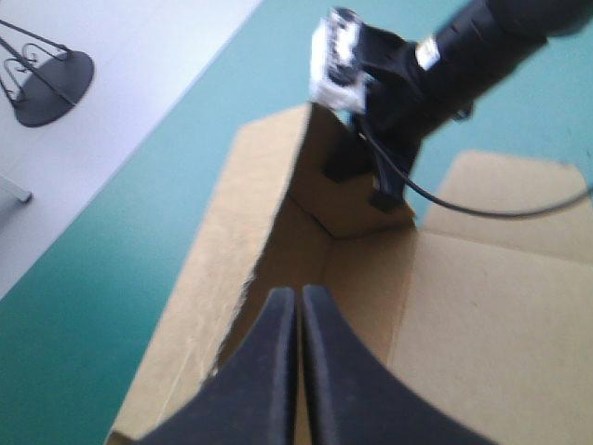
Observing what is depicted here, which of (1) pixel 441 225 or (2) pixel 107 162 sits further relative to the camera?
(2) pixel 107 162

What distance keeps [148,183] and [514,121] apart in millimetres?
505

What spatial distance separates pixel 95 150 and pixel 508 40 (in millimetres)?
2127

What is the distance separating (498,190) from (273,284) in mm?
253

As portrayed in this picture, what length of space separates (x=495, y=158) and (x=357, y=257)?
0.617 ft

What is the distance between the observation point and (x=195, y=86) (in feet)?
2.457

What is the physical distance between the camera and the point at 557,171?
0.468 meters

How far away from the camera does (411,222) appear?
0.454m

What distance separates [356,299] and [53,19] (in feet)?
9.947

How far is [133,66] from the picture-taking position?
7.506 ft

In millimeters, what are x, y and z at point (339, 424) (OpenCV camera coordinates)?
(6, 27, 64)

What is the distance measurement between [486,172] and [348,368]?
18.34 inches

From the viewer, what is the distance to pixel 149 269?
2.054 ft

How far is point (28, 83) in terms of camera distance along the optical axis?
254.1 centimetres

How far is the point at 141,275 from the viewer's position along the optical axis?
627mm

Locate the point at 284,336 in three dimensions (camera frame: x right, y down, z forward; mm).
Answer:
(-2, 22, 92)

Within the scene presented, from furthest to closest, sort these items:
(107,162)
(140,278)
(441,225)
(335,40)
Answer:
(107,162) → (140,278) → (441,225) → (335,40)

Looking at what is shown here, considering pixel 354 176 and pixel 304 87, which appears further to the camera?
pixel 304 87

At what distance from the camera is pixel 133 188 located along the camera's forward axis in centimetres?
70.2

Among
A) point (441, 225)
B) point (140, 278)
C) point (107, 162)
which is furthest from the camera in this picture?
point (107, 162)

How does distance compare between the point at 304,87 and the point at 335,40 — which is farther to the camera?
the point at 304,87

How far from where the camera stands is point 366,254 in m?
0.471

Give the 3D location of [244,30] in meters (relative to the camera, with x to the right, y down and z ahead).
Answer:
(-0.088, -0.326, 0.767)
